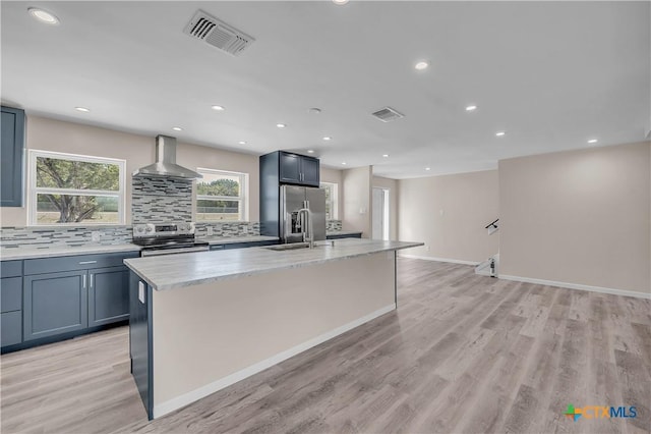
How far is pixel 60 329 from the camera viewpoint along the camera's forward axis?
2744 millimetres

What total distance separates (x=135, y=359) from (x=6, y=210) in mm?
2530

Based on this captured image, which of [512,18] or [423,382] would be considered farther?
[423,382]

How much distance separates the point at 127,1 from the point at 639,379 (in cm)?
429

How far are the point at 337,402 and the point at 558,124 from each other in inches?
160

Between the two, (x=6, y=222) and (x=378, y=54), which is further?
(x=6, y=222)

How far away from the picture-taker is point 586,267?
4.57 meters

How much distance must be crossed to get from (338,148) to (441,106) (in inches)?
80.9

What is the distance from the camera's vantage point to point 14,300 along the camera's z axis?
2.54 metres

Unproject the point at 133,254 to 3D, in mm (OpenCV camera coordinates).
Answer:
(-2258, 437, 3164)

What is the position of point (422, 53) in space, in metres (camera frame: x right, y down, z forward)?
(0.69, -1.15, 1.90)

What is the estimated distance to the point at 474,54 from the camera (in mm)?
1913

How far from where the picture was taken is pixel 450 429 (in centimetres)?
159

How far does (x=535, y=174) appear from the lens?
5.05 metres

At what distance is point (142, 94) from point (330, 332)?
9.65 feet

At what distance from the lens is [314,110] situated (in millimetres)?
2957

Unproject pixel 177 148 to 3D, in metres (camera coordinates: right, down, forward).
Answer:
(-2.29, -1.06, 4.15)

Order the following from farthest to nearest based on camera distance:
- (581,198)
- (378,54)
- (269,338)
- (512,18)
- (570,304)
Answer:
(581,198)
(570,304)
(269,338)
(378,54)
(512,18)

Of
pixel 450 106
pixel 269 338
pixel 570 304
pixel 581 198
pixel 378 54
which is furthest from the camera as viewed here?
pixel 581 198

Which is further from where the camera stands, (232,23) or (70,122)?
(70,122)

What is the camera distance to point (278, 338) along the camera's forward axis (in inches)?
91.7

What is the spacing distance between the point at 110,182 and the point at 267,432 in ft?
12.2

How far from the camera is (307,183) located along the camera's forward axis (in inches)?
208
